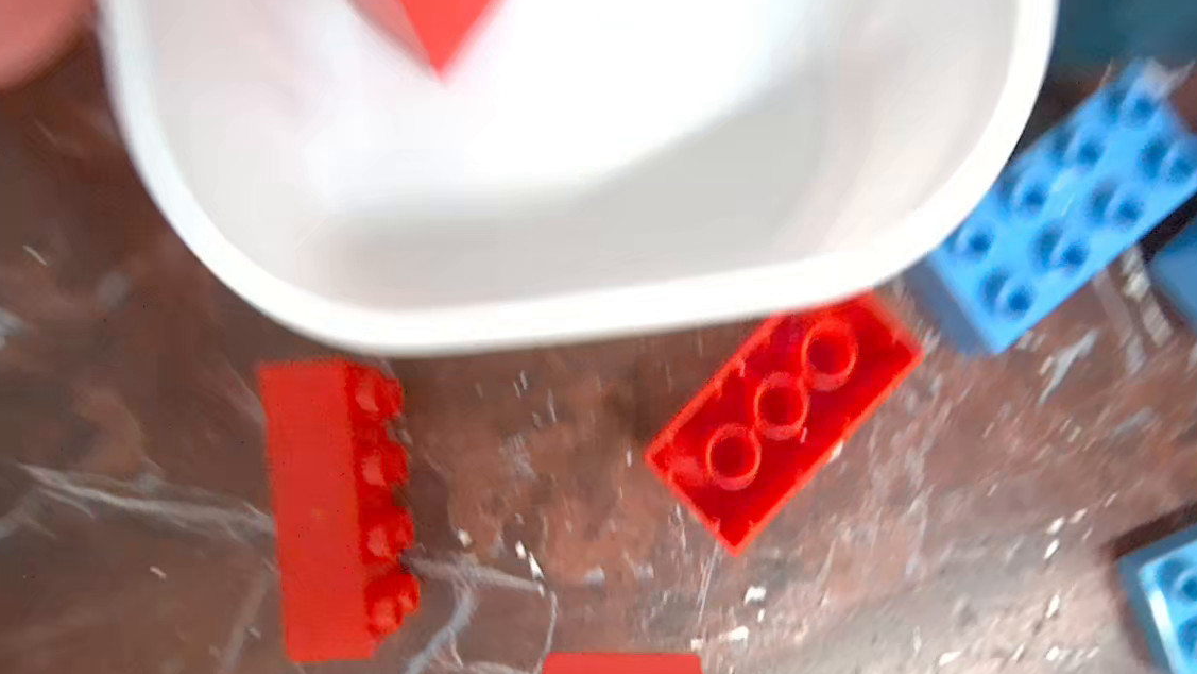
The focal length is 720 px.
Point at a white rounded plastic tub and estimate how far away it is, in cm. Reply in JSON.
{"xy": [731, 107], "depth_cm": 18.4}
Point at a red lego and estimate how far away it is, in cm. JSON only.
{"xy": [823, 364], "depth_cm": 17.5}
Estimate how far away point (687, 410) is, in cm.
16.9
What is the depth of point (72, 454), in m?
0.192
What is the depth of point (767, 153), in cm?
18.5
